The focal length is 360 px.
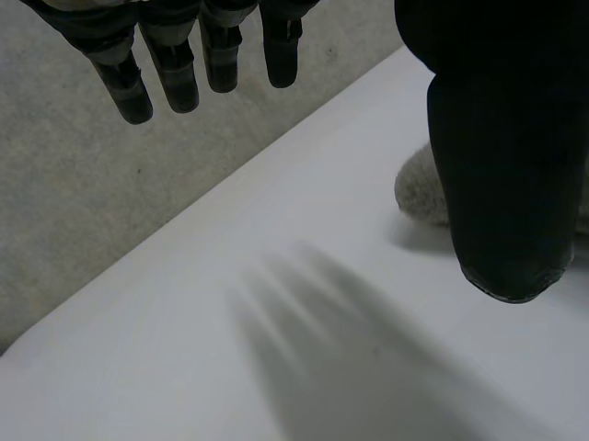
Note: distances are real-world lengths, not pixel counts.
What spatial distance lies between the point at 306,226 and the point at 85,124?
0.42 metres

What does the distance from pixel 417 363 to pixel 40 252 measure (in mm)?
615

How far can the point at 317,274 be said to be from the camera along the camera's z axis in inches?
11.67

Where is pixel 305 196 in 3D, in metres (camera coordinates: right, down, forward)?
(0.011, -0.032, 0.426)

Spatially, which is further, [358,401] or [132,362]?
[132,362]

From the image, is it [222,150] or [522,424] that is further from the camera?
[222,150]

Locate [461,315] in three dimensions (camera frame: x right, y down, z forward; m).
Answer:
(0.090, 0.050, 0.195)

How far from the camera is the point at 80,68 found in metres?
0.54

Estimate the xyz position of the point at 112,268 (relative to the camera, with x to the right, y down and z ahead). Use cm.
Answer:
(-31.0, 7.7, 61.1)

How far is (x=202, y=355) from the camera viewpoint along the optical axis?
0.29 m

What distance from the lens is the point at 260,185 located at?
544mm

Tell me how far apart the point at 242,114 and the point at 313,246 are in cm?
40.9

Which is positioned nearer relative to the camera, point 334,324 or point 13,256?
point 334,324

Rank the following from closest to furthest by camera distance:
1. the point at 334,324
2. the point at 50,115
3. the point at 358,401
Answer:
1. the point at 358,401
2. the point at 334,324
3. the point at 50,115

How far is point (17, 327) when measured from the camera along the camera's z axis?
1.935 ft

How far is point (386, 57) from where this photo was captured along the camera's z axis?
751mm

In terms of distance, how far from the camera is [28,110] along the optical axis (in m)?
0.52

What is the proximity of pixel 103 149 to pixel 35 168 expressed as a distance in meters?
0.10

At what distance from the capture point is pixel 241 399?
0.23 m

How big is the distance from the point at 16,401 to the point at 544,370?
1.729 ft

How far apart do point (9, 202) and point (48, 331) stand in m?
0.20

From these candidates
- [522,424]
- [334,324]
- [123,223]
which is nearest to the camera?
[522,424]

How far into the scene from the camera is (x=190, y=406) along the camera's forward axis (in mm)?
256
